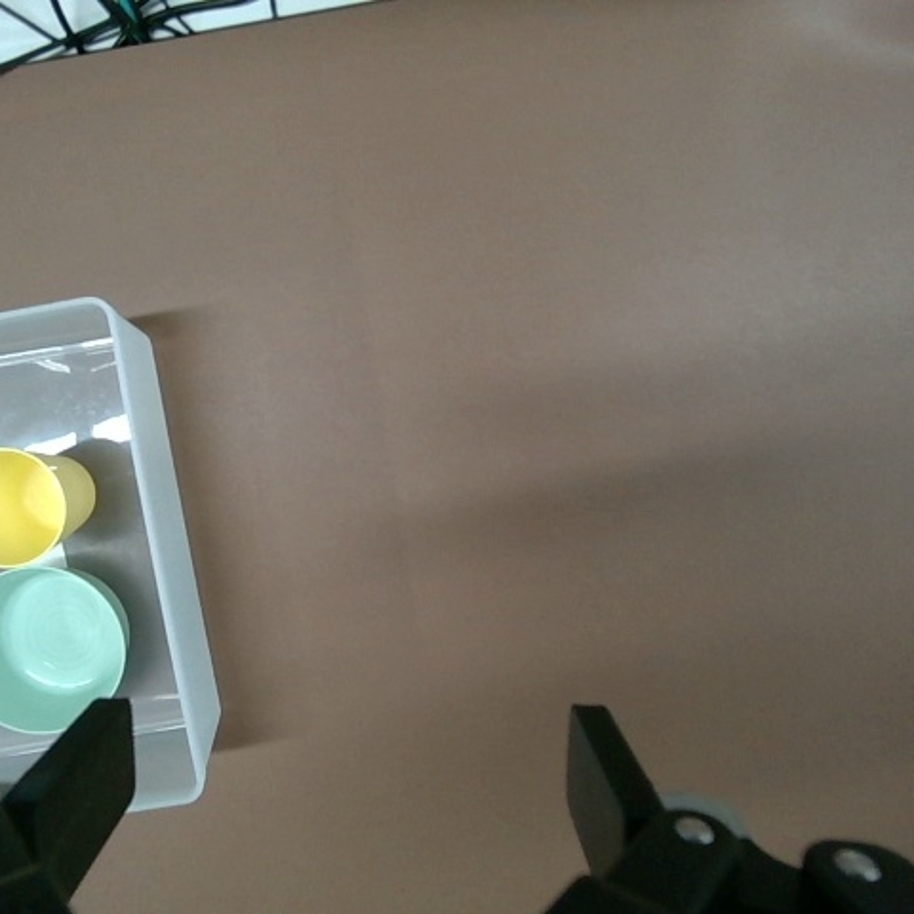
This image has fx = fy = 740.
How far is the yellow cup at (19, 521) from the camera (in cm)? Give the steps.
True size ~ 7.6 cm
Endpoints: (19, 450), (19, 564)
Apparent size = 564 - 450 = 114 px
Depth = focal length * true size / apparent size = 740 * 7.6 / 114 = 49.3 cm
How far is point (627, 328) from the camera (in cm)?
55.3
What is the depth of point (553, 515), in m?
0.560
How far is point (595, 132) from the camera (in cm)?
54.3
